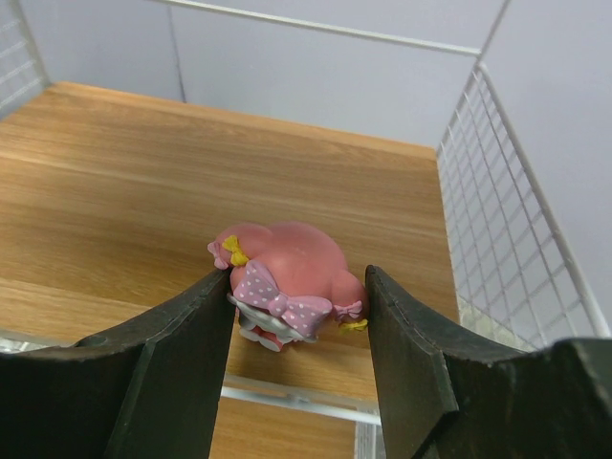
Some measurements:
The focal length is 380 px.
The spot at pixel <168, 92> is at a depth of 65 centimetres.
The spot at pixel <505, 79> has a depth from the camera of 19 centimetres.
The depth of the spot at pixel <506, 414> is 5 centimetres.
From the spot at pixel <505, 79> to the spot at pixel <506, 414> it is 19 centimetres.
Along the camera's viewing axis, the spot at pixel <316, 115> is 54 centimetres out.
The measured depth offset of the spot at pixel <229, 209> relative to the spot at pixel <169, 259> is 3 centimetres.
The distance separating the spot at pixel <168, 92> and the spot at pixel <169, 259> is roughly 56 centimetres.
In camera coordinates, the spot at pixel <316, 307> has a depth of 11 centimetres.
